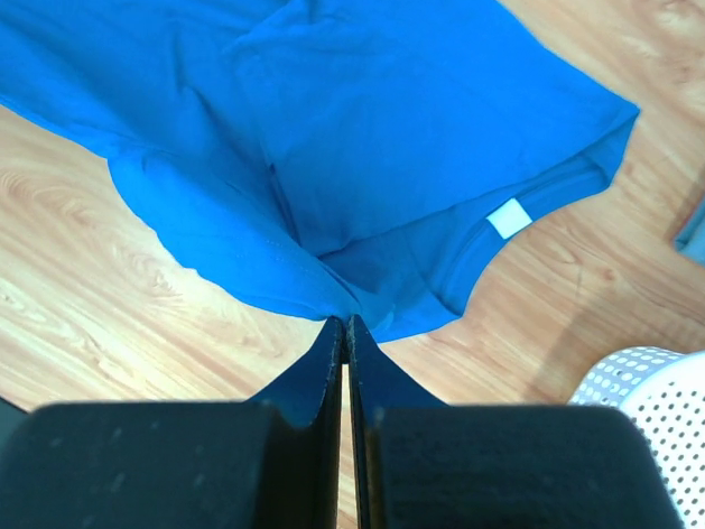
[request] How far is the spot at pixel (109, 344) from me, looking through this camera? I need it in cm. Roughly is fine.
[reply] 36 cm
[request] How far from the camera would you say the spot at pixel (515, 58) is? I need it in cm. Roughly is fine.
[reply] 31 cm
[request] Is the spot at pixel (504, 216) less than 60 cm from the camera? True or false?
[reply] True
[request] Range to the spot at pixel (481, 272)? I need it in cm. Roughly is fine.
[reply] 34 cm
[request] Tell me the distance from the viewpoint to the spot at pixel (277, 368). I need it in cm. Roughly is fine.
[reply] 36 cm
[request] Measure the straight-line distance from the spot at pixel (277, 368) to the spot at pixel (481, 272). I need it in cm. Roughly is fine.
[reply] 18 cm
